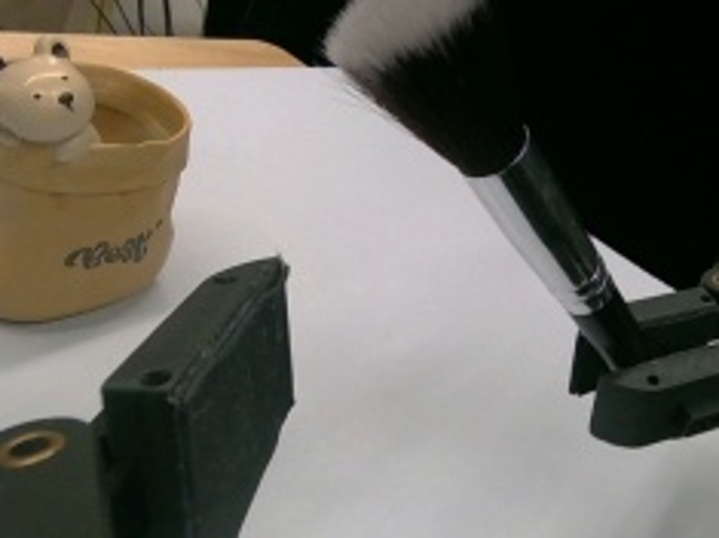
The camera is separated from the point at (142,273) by 0.282 meters.
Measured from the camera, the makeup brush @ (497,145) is 0.103 meters away.
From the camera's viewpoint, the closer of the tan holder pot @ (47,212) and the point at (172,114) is the tan holder pot @ (47,212).
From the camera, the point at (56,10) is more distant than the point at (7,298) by 1.390 meters.
